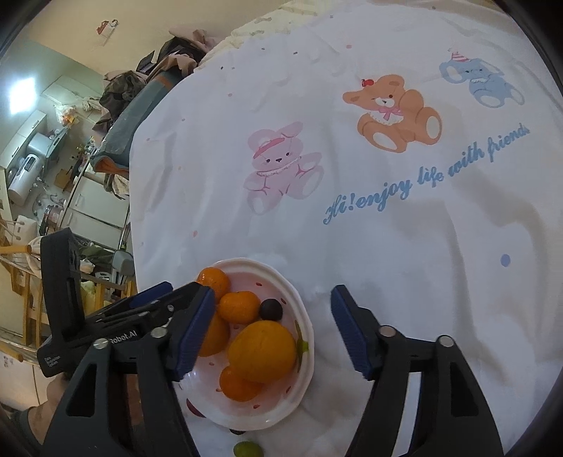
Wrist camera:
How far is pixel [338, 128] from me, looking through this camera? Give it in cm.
23.0 centimeters
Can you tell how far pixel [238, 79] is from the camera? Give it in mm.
396 millimeters
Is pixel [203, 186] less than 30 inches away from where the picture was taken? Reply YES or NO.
YES
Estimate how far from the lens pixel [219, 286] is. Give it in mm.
223 millimeters
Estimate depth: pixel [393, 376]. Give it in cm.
5.1 centimeters
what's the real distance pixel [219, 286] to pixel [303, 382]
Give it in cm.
13.0 centimeters
